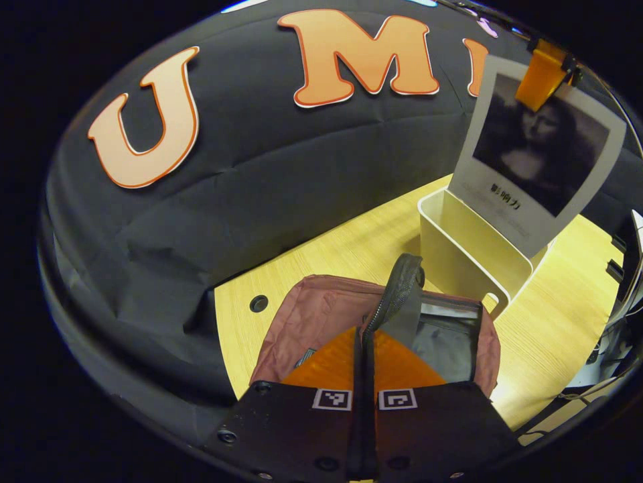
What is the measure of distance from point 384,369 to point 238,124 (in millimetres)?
413

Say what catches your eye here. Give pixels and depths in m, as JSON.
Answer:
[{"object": "schoolbag", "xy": [325, 308], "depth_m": 0.362}]

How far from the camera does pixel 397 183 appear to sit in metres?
0.588

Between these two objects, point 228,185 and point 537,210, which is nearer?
point 537,210

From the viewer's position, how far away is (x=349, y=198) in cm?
56.1

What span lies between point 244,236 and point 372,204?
0.375 m

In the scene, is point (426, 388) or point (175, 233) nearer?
point (426, 388)

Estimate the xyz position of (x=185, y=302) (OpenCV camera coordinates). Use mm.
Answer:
(-381, 181, 484)

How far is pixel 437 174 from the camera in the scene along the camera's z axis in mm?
635

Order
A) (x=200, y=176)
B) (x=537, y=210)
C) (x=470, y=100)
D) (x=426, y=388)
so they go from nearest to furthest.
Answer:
(x=426, y=388) < (x=537, y=210) < (x=200, y=176) < (x=470, y=100)

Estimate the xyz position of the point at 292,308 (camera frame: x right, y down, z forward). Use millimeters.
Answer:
(-56, 137, 373)

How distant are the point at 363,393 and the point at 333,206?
1.714 ft

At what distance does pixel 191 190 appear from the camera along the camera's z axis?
355 millimetres

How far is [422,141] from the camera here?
0.487 m

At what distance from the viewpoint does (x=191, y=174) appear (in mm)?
331

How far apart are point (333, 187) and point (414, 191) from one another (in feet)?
1.055

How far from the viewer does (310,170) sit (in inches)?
17.56

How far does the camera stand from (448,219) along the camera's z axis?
38.4 cm
